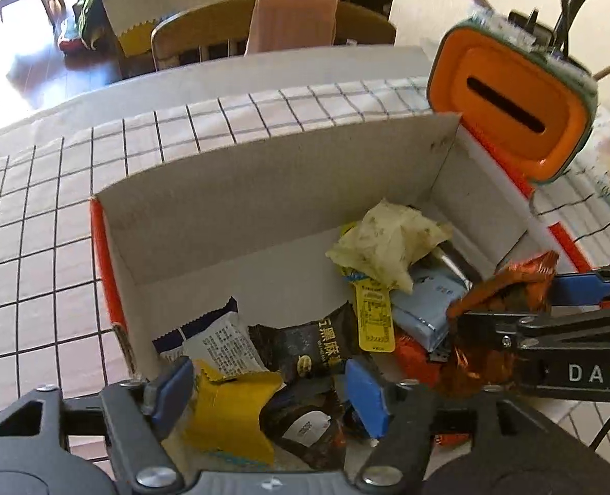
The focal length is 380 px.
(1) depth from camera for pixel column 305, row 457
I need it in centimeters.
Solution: around 20.9 cm
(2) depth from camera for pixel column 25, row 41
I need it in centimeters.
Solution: around 212.9 cm
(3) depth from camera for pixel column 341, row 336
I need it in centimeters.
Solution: around 22.9 cm
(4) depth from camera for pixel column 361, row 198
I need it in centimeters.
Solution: around 30.2 cm
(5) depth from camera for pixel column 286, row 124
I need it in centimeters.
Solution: around 39.8 cm
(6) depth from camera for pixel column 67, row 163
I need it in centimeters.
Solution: around 33.7 cm
